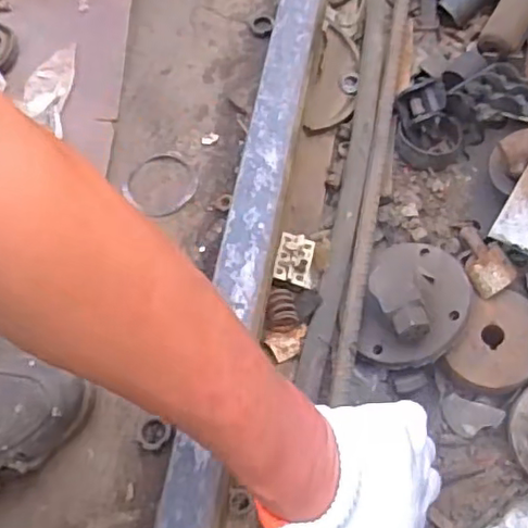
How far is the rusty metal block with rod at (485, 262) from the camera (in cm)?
53.3
